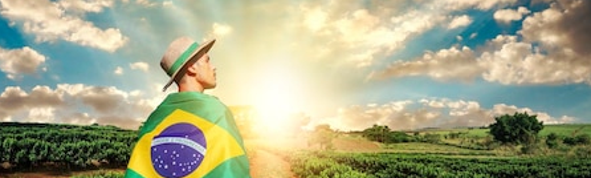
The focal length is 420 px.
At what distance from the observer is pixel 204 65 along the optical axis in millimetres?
2710

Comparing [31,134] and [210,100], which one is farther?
[31,134]

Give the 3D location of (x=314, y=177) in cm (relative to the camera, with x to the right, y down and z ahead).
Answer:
(72, 342, 1635)

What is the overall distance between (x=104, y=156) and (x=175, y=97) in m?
23.2

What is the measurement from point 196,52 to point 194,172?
743 mm

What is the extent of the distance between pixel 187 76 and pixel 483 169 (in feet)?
95.2

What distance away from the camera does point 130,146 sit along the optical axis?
2565 centimetres

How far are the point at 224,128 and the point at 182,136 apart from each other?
249mm

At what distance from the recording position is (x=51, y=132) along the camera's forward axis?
97.9 ft

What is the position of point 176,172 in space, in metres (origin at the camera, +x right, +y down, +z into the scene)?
(-0.69, 0.48, 2.39)

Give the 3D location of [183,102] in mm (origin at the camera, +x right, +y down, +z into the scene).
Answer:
(-685, 85, 2532)

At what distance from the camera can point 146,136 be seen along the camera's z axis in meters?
2.57

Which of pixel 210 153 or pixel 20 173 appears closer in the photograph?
pixel 210 153

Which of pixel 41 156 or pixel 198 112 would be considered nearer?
pixel 198 112

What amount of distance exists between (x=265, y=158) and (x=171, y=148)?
34.7m

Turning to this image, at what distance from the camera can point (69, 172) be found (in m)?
21.5

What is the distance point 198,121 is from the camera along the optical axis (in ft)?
7.96

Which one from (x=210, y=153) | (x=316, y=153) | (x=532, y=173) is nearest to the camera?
(x=210, y=153)

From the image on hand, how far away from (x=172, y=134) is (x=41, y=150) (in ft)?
73.7

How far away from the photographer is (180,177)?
238 centimetres

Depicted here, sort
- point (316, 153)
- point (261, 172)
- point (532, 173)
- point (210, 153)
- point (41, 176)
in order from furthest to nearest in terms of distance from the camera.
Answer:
point (316, 153)
point (532, 173)
point (261, 172)
point (41, 176)
point (210, 153)

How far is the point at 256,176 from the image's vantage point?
2198 cm

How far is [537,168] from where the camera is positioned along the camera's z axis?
100 feet
